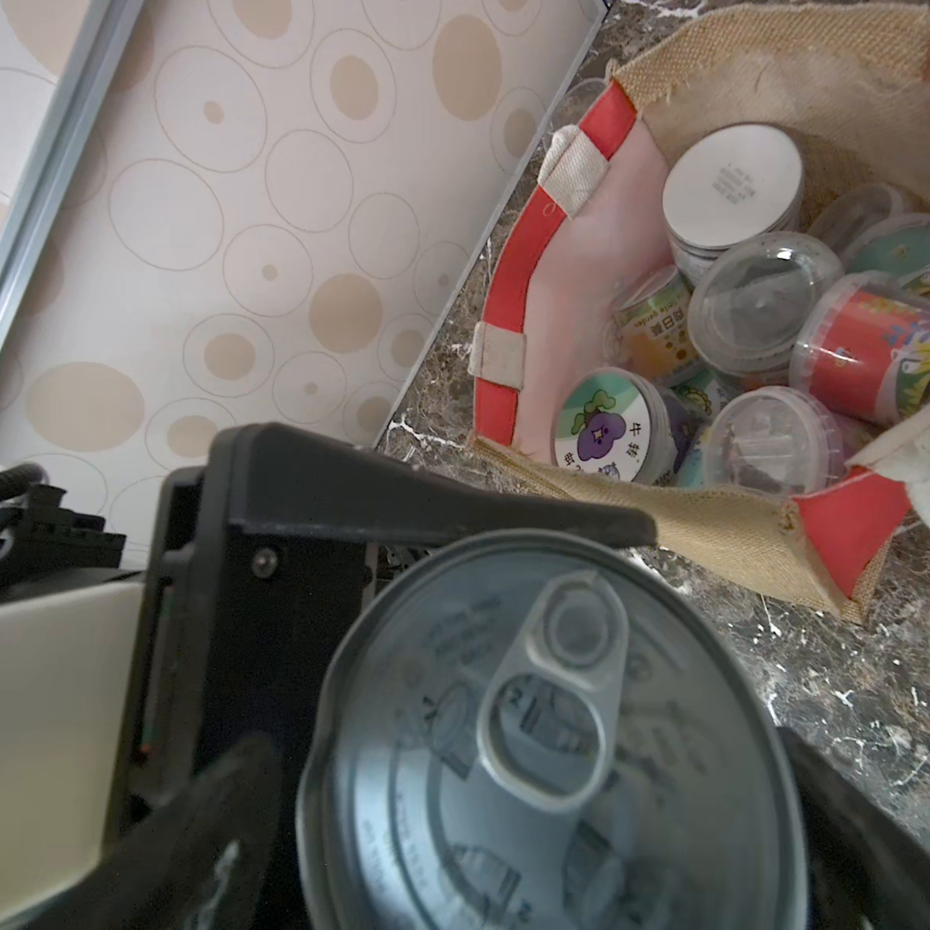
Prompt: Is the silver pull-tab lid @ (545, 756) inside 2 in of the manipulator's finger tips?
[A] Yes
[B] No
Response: [A] Yes

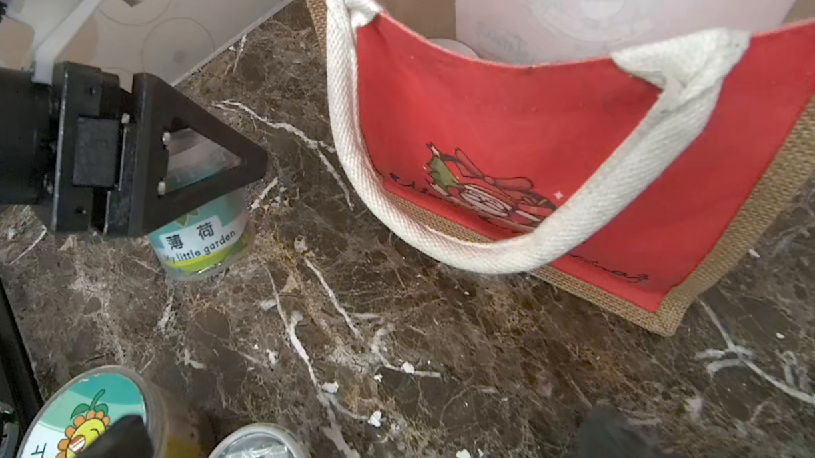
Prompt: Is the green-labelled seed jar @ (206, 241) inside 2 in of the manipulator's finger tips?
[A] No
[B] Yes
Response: [A] No

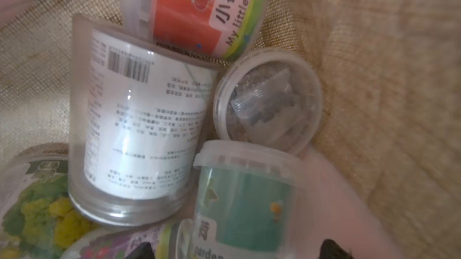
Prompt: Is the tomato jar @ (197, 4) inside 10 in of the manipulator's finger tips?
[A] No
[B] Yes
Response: [B] Yes

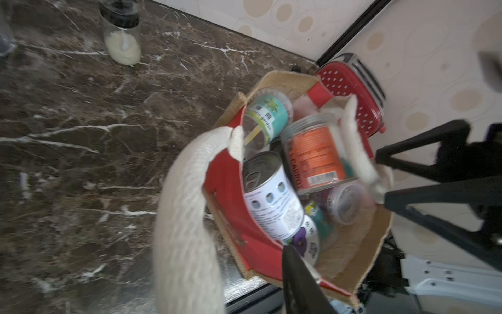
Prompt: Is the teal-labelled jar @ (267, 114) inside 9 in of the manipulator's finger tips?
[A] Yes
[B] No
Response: [A] Yes

